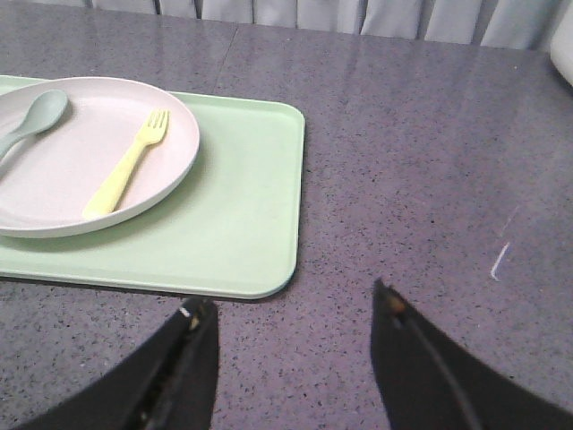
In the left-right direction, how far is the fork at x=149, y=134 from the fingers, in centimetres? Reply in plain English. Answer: The lateral shift required before the jaws line up with the fork at x=149, y=134 is 14.4 centimetres left.
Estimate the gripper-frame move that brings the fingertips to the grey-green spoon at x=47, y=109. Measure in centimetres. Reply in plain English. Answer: The gripper-frame move from the fingertips to the grey-green spoon at x=47, y=109 is 25.0 centimetres left, 0.1 centimetres up and 36.5 centimetres forward.
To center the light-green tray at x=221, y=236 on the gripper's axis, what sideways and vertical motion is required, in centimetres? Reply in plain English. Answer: To line the gripper up with the light-green tray at x=221, y=236 in its own frame, it should move 5.6 centimetres left and 8.2 centimetres down.
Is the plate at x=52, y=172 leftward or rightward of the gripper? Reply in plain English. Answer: From the hand's current position, the plate at x=52, y=172 is to the left.
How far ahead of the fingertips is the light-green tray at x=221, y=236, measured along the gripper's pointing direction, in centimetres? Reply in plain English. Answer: For the fingertips to be even with the light-green tray at x=221, y=236, the arm must advance 23.4 centimetres.
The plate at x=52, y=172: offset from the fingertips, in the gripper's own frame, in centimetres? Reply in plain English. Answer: The fingertips will meet the plate at x=52, y=172 after a gripper-frame move of 21.7 centimetres left, 4.4 centimetres down and 29.2 centimetres forward.
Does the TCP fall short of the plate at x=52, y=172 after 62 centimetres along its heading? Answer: no
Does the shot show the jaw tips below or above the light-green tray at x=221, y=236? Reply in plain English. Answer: In the shot, the jaw tips are below the light-green tray at x=221, y=236.
